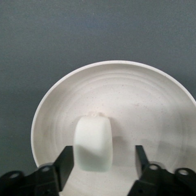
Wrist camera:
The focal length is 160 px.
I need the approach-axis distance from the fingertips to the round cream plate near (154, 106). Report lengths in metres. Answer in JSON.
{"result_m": 0.028}

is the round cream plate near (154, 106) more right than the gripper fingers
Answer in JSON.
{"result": true}

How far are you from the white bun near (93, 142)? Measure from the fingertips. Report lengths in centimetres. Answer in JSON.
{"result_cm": 2.6}

